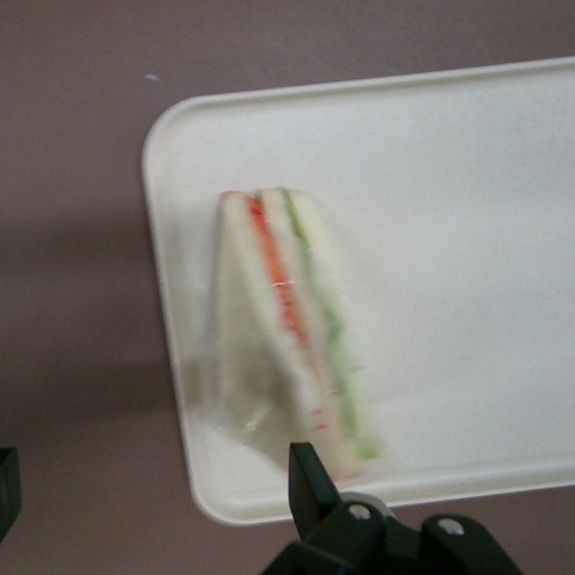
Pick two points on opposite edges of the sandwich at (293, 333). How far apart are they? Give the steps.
Physical size ≈ 7.8 cm
Endpoints: (218, 350), (344, 322)
Size in the image = √((344 − 218)² + (350 − 322)²) = 129 px
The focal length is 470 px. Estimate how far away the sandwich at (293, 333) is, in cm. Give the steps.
Depth = focal length × physical size ÷ size in the image = 470 × 7.8 ÷ 129 = 28.4 cm
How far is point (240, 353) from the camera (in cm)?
27.6
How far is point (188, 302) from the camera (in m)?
0.277
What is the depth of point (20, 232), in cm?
26.6
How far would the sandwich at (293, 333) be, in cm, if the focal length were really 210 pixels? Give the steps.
Depth = focal length × physical size ÷ size in the image = 210 × 7.8 ÷ 129 = 12.7 cm
